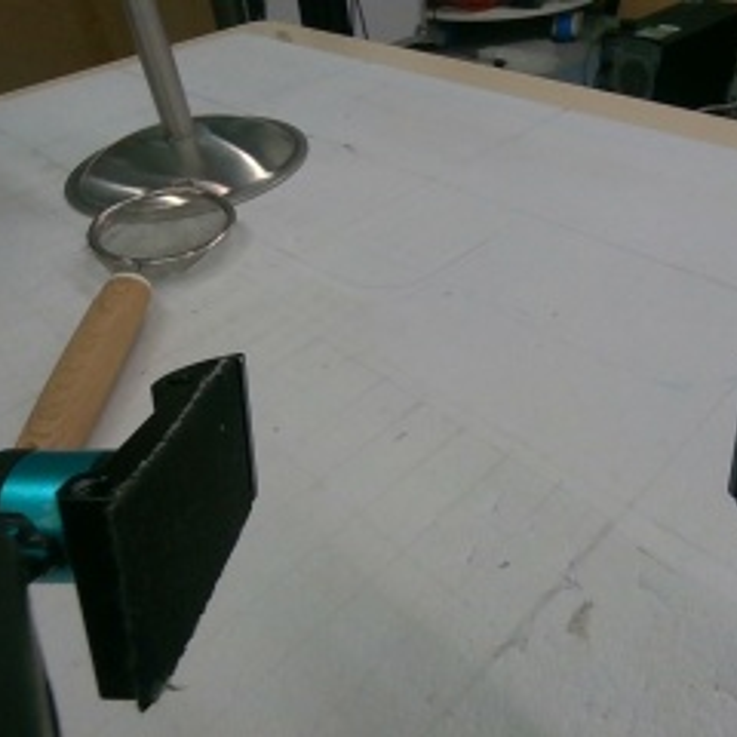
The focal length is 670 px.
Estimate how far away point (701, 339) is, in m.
0.253
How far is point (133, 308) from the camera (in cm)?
27.1
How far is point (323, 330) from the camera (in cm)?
27.6
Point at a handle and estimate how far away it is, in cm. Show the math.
Position in the image: (81, 379)
Opposite edges: (63, 354), (115, 380)
Apparent size = sqrt((115 - 63)^2 + (380 - 354)^2) = 58 px
Real size: about 2.2 cm
Distance from the camera = focal length * real size / apparent size = 670 * 2.2 / 58 = 25.4 cm
